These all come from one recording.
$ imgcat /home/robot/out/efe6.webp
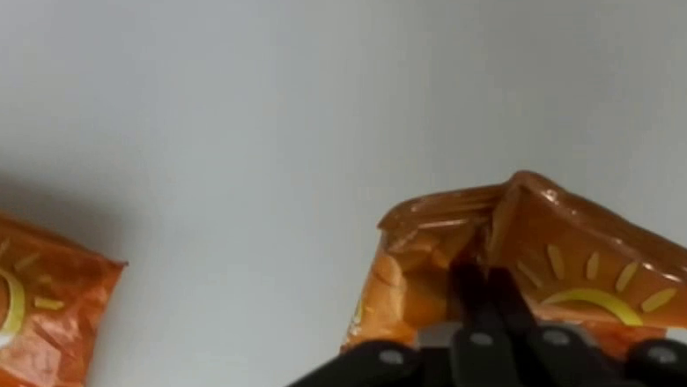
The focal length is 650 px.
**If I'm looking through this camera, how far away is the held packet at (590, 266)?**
15.8 cm.

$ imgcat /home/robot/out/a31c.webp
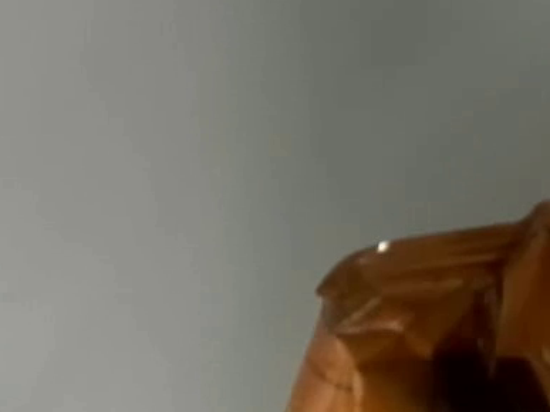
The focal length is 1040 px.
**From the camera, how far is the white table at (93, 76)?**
22.7 cm.

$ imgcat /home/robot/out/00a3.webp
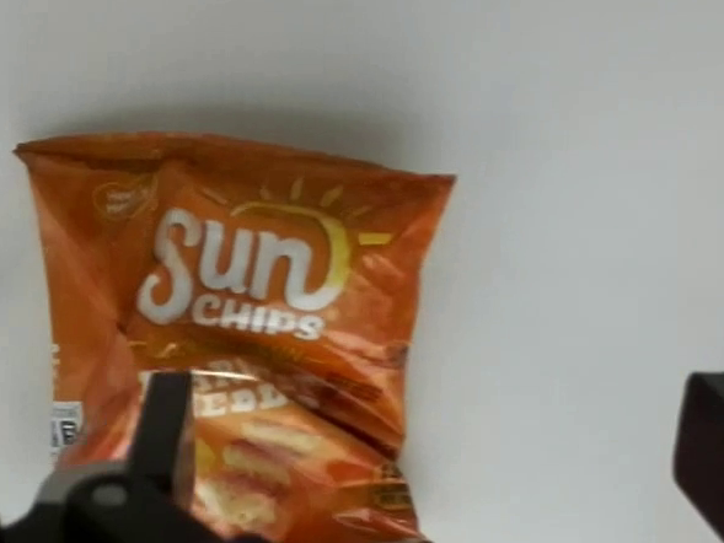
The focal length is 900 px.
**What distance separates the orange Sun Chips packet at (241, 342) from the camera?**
26.8 cm.

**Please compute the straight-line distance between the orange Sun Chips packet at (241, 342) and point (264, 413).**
2.3 cm.

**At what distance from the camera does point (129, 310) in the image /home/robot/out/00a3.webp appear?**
24.9 cm.

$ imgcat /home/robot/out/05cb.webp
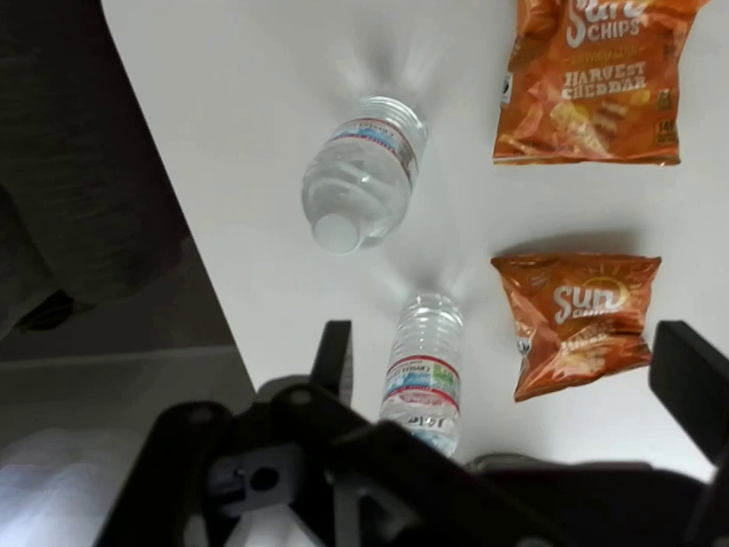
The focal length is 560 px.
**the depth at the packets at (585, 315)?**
46.6 cm.

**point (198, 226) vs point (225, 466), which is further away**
Point (198, 226).

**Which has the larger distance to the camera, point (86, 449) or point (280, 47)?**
Point (86, 449).

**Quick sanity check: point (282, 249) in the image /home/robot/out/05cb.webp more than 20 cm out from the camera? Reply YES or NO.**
YES.

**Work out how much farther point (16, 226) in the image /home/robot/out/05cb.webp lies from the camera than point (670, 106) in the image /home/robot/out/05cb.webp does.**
57.0 cm.

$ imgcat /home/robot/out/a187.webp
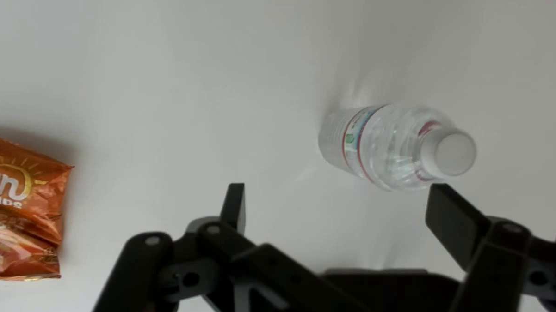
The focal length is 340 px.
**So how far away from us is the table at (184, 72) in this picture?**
35.1 cm.

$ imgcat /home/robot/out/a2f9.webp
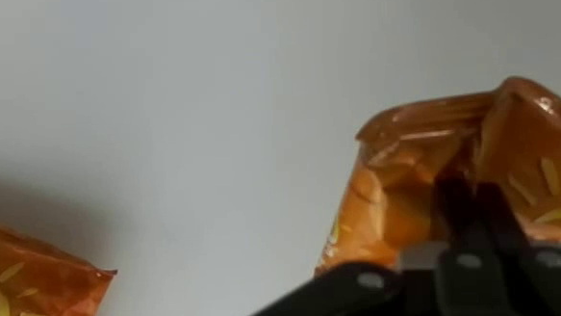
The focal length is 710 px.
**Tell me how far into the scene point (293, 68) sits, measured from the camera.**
27.8 cm.

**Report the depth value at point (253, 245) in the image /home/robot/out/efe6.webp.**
27.2 cm.

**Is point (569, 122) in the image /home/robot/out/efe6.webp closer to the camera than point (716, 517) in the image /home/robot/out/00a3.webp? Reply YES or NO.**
NO.

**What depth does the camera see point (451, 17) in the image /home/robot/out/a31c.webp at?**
22.7 cm.

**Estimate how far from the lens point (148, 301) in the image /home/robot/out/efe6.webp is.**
27.0 cm.

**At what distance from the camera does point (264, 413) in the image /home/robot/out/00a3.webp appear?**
26.1 cm.

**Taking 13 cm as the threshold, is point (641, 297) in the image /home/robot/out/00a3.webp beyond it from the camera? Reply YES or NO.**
YES.

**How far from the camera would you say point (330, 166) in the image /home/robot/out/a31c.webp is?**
22.7 cm.

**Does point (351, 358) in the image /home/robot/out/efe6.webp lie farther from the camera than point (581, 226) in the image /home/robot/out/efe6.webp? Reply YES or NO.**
NO.

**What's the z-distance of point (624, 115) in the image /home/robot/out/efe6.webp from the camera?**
28.1 cm.

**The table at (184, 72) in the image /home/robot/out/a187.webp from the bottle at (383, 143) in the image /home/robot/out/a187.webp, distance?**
22.6 cm.

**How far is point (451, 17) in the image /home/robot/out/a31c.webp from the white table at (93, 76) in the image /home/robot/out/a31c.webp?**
7.7 cm.

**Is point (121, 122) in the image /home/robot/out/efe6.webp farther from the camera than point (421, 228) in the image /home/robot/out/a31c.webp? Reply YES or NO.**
YES.

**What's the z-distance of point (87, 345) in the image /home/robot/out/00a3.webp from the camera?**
26.4 cm.

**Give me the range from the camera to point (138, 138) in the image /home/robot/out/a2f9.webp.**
28.0 cm.

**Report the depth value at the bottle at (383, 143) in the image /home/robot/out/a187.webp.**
21.7 cm.

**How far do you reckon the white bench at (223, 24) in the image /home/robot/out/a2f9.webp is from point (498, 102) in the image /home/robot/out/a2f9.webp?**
14.3 cm.

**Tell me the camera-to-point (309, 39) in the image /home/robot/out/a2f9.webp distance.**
27.7 cm.

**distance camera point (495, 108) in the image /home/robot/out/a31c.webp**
22.7 cm.

